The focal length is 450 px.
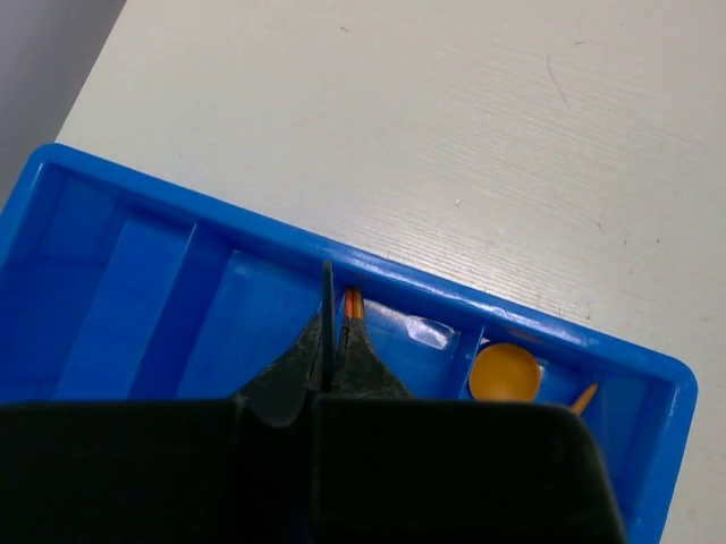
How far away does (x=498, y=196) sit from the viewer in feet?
0.967

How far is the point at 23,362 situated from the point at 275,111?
0.228m

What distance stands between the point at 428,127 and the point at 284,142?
0.101 m

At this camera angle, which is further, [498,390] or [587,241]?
[587,241]

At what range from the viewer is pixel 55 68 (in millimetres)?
348

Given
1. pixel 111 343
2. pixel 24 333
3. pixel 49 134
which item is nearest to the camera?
pixel 24 333

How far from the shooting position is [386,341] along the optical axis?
283 mm

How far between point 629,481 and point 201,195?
9.53 inches

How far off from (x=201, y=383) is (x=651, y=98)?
355 mm

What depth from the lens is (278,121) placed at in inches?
12.45

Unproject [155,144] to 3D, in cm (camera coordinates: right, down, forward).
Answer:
(-14.5, -9.6, 32.2)

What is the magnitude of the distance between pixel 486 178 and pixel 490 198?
0.014 meters

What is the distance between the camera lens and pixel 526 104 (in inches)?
11.90

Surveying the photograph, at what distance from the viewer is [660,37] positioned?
0.987 feet

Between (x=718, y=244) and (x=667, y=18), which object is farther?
(x=667, y=18)

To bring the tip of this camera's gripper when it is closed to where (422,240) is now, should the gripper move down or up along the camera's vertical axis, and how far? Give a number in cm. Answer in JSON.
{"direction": "up", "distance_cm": 4.0}

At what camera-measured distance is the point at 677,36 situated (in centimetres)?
30.0

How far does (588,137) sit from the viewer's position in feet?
0.969

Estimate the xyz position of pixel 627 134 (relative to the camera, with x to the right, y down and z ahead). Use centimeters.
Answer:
(18.2, -9.5, 29.3)

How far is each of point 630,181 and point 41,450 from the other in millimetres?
336

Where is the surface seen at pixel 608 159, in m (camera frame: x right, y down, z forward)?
(0.168, -0.078, 0.292)

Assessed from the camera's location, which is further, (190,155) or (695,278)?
(190,155)

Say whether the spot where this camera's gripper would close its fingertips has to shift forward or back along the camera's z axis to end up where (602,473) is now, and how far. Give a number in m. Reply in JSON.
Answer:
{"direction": "back", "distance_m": 0.117}

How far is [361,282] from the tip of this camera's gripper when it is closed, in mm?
92

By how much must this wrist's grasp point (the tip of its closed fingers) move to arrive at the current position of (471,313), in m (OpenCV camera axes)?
(0.060, 0.000, 0.057)

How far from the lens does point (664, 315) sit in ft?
0.902

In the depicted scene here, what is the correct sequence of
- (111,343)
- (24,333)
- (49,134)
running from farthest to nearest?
(49,134)
(111,343)
(24,333)
